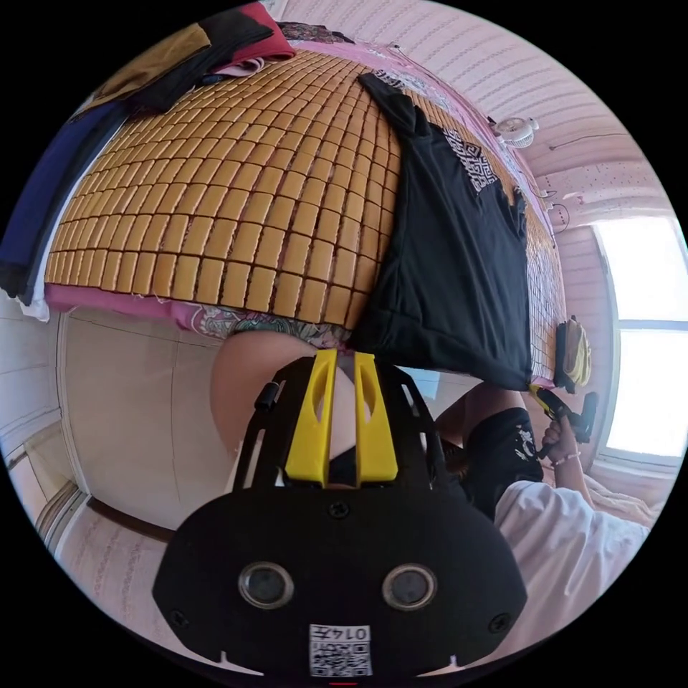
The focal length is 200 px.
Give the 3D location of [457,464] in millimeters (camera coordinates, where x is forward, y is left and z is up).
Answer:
(398, -268, -273)

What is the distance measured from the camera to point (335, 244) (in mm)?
199

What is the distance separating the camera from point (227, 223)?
0.501ft

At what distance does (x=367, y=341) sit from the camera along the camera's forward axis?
0.22 m

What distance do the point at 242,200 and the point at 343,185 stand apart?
0.12 m

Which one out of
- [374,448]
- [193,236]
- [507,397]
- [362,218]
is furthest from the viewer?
[507,397]

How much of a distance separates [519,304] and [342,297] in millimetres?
468

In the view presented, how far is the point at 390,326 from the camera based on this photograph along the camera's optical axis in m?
0.21

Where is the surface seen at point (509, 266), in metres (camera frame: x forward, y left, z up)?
(0.363, -0.392, 0.204)

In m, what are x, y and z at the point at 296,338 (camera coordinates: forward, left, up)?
(0.216, 0.055, 0.014)

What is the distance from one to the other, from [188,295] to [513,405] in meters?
0.67

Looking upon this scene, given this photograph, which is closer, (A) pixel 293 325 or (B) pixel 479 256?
(A) pixel 293 325

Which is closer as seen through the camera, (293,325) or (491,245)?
(293,325)

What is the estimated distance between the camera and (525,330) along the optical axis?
389mm

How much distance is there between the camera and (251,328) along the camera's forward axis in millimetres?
202

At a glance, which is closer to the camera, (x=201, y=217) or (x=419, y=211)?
(x=201, y=217)

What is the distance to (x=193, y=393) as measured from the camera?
0.57 m

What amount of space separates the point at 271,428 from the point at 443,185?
1.425 feet

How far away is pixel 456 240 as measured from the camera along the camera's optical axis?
264mm

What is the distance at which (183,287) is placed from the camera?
0.14 meters

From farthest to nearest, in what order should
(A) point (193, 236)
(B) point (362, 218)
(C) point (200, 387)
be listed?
(C) point (200, 387) > (B) point (362, 218) > (A) point (193, 236)

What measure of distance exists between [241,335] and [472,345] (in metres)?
0.32

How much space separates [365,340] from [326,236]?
0.392 ft
